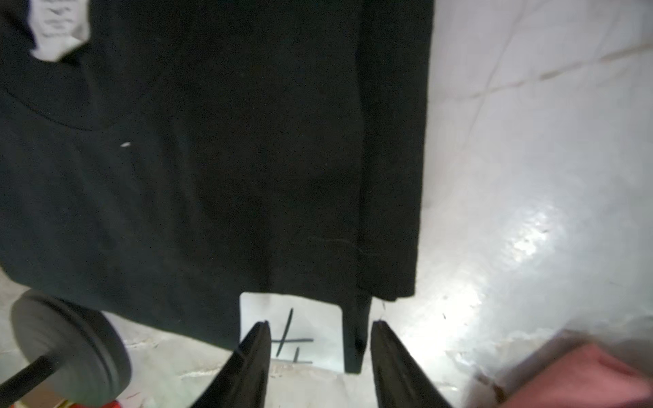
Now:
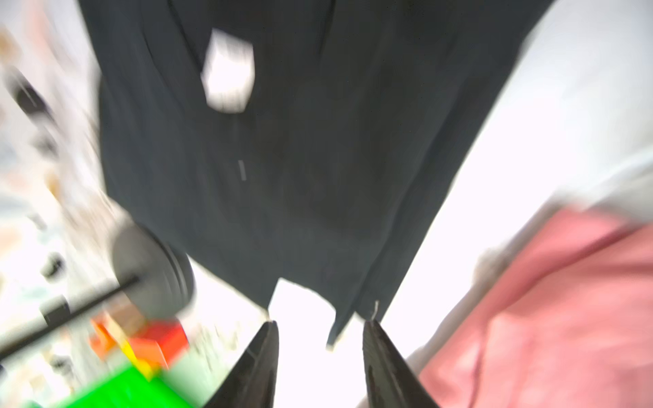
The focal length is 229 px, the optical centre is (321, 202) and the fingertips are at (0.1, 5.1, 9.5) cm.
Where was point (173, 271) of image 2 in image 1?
[92, 348]
